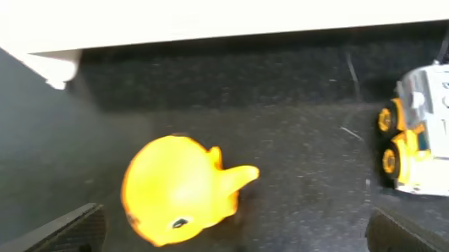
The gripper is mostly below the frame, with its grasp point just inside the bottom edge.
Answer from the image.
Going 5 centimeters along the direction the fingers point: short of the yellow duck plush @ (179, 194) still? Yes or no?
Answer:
yes
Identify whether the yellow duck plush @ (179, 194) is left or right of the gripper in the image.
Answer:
That's left.
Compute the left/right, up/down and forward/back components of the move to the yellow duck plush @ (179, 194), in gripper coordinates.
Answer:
It's 3.1 centimeters to the left, 3.6 centimeters down and 7.1 centimeters forward.
